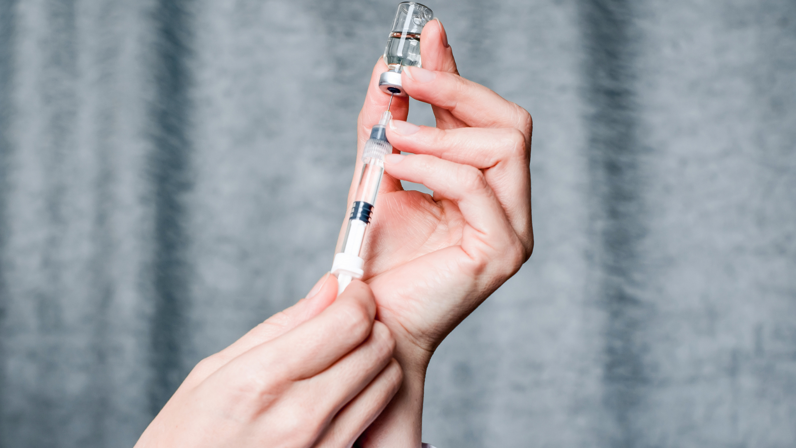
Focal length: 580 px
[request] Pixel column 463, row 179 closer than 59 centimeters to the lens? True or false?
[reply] true
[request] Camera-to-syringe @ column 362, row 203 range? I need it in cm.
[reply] about 27.2 centimeters
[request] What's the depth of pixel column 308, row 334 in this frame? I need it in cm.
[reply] about 21.7 centimeters
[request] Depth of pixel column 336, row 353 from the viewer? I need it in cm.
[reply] about 22.0 centimeters
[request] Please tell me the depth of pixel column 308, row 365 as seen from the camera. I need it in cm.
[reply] about 21.7 centimeters
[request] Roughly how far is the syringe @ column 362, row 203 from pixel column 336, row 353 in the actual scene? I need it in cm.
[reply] about 7.9 centimeters
